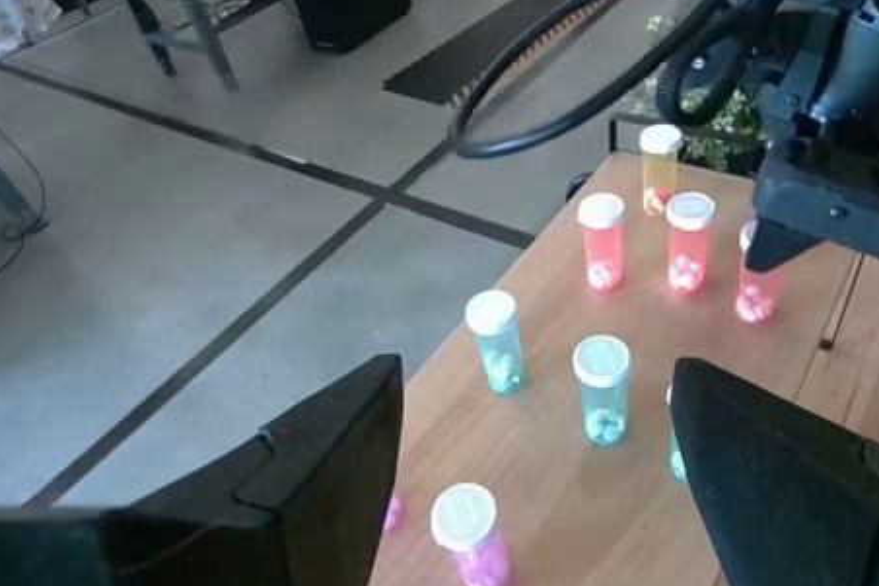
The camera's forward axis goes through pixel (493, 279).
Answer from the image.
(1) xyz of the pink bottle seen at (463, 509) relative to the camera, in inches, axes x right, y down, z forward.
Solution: (-0.4, 3.6, 9.9)
